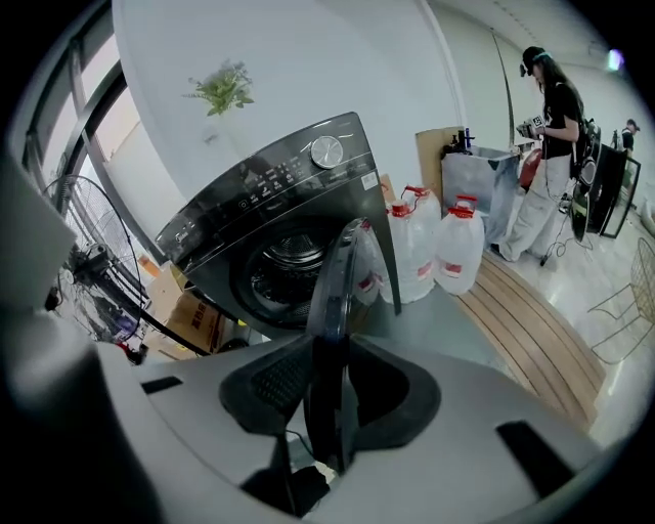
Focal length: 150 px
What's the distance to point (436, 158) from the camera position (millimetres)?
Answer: ~1024 mm.
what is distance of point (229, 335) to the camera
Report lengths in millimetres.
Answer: ~1115 mm.
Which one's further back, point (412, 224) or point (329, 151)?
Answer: Point (412, 224).
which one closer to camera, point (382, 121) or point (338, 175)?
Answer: Point (338, 175).
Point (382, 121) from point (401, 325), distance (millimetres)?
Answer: ~1325 mm.
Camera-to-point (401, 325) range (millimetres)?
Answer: ~714 mm.
